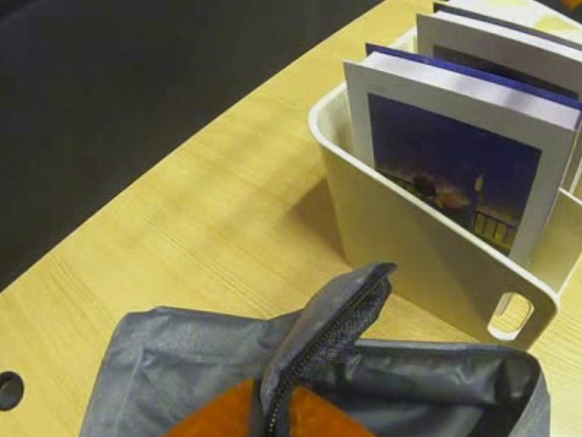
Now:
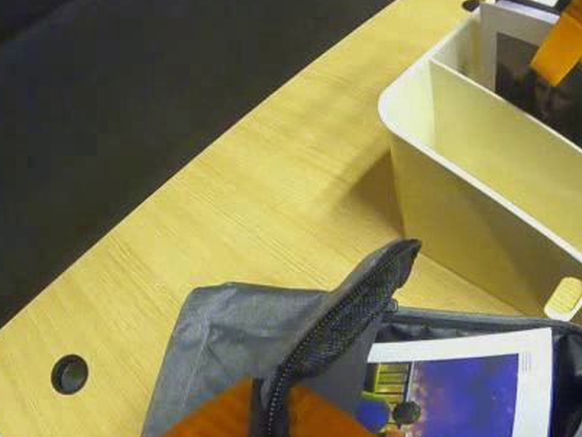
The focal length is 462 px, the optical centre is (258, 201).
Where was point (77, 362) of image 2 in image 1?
[14, 379]
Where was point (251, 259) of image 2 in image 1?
[189, 280]
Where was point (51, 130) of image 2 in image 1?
out of view
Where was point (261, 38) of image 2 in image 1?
[205, 57]
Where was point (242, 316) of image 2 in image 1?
[177, 341]
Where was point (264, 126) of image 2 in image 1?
[207, 146]
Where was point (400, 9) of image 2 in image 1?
[352, 33]
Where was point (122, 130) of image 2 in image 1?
[61, 146]
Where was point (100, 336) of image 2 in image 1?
[37, 354]
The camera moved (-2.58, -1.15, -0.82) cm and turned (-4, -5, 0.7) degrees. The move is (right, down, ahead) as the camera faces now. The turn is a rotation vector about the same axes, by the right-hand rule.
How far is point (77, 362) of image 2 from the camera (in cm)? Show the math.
Match in image 1: (14, 379)
Lens distortion: too large to triangulate
Depth by eye ≈ 50.5 cm
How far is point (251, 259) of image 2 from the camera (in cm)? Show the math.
Match in image 1: (189, 280)
Lens distortion: too large to triangulate
Depth by eye ≈ 52.9 cm
